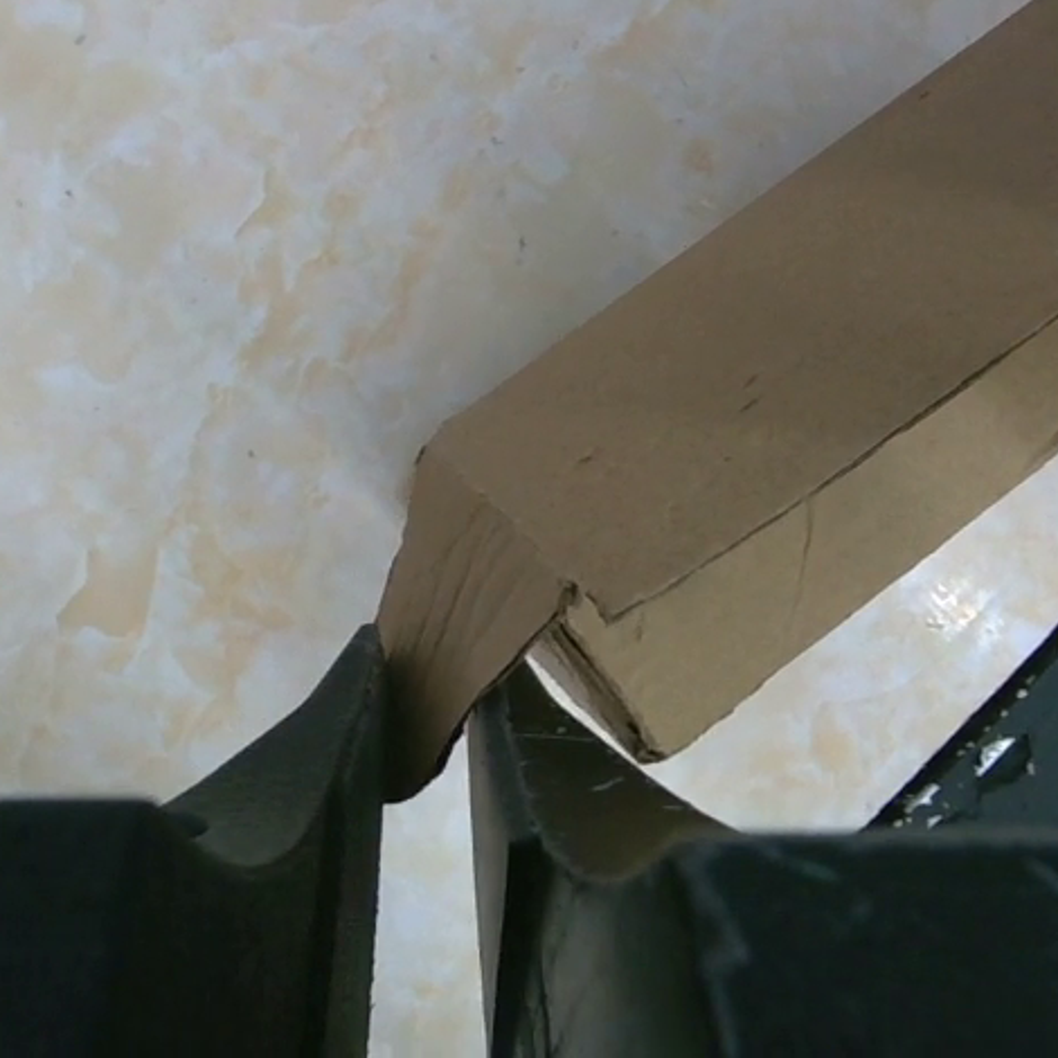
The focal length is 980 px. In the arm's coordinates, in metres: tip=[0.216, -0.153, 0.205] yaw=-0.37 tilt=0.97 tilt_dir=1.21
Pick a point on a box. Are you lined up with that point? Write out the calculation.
Box: at (685, 494)
Spot straight below the gripper: (432, 644)
Offset right in the image ≈ 0.030 m
Offset up in the image ≈ 0.018 m
Image right, in the arm's axes = (cos(yaw), sin(yaw)) = (cos(-0.37), sin(-0.37)) = (0.932, -0.362)
Image up, in the arm's axes = (-sin(yaw), cos(yaw)) = (0.362, 0.932)
Move = offset right × image right + offset up × image up = 0.030 × (0.932, -0.362) + 0.018 × (0.362, 0.932) = (0.034, 0.006) m
Goal = tip + move = (0.216, -0.153) + (0.034, 0.006) = (0.250, -0.147) m
Distance to move = √(0.034² + 0.006²) = 0.035 m
Lined up (within 0.02 m)? 0.035 ≥ 0.02, so no
